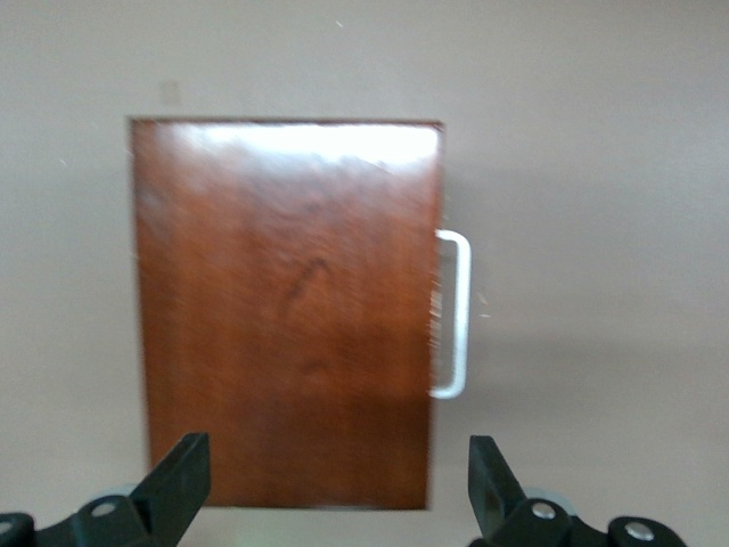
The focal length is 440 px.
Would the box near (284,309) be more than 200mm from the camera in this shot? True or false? true
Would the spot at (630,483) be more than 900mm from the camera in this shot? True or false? false
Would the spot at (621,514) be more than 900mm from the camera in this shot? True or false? false
